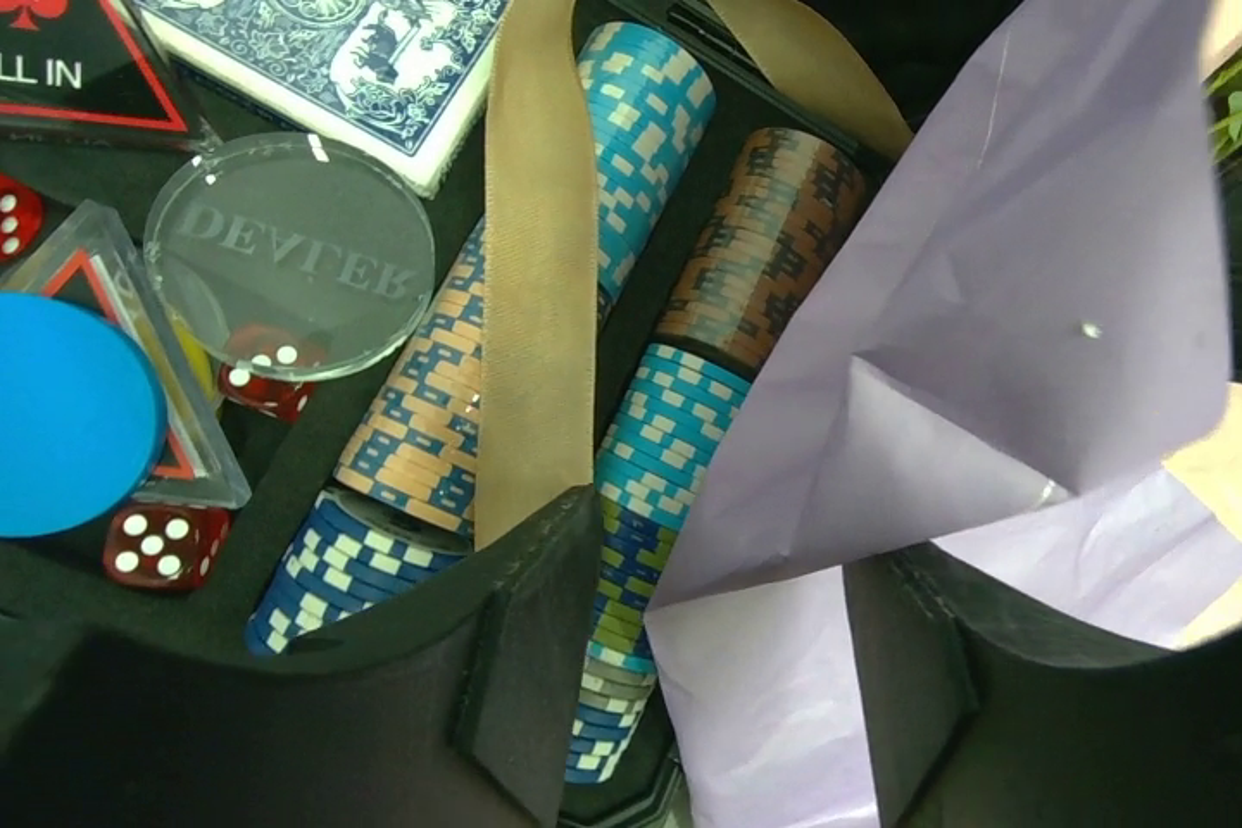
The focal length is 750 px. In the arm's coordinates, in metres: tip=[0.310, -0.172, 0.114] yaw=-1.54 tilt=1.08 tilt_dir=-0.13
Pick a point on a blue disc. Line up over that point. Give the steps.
Blue disc: pixel (83, 413)
Spot straight below the gripper: (715, 507)
Offset right in the picture ~ -0.126 m
Offset up in the picture ~ 0.020 m
Picture right, in the arm's axes = (cos(yaw), sin(yaw)) = (cos(-1.54), sin(-1.54)) = (0.031, -1.000)
Picture up, in the arm's axes = (-sin(yaw), cos(yaw)) = (1.000, 0.031)
Move = offset right * picture right + offset up * picture up = -0.126 * (0.031, -1.000) + 0.020 * (1.000, 0.031) = (0.016, 0.127) m
Target = tip + move = (0.310, -0.172) + (0.016, 0.127) = (0.326, -0.045) m
Length of the move = sqrt(0.016**2 + 0.127**2) = 0.128 m
Lined up already (within 0.02 m)? 0.128 >= 0.02, so no
